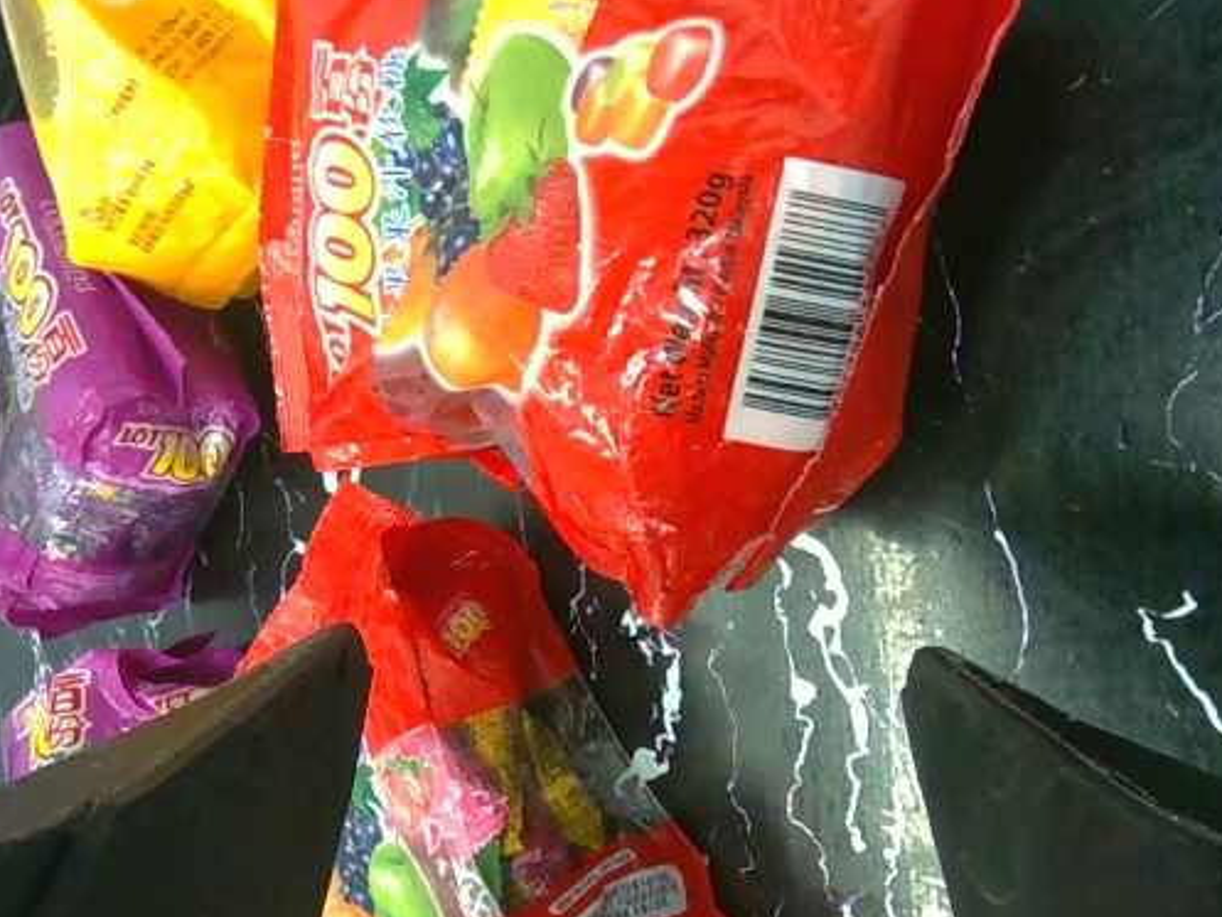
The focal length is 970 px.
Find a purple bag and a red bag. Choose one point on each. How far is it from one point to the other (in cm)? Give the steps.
Purple bag: at (94, 419), depth: about 30.5 cm
Red bag: at (596, 224), depth: about 16.7 cm
Gap across the image: about 16.7 cm
Depth gap = 30.5 - 16.7 = 13.8 cm
Total distance = sqrt(gap across the image^2 + depth gap^2) = sqrt(16.7^2 + 13.8^2) = 21.7 cm
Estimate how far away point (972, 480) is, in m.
0.205
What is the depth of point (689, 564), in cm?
17.9
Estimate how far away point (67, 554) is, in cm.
35.4
